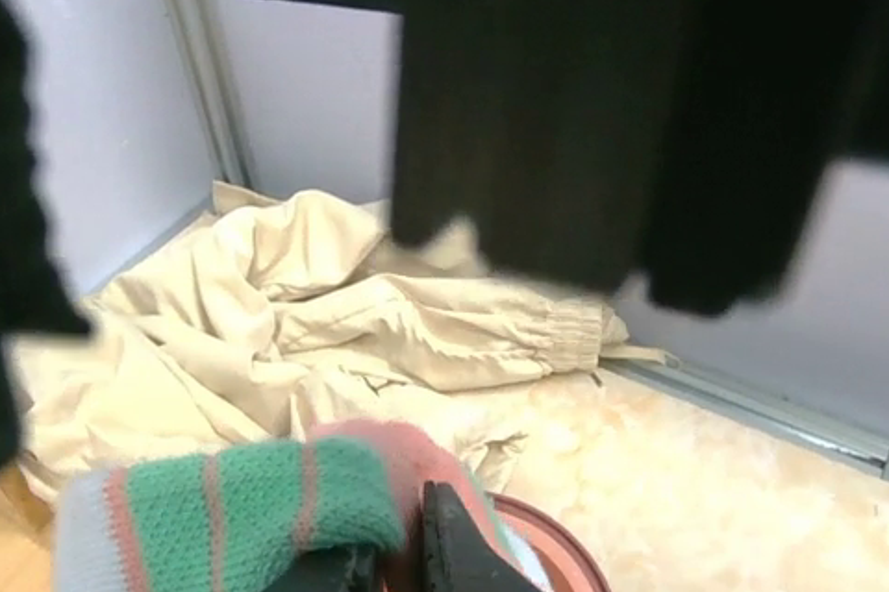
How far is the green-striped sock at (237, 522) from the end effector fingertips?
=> 45mm.
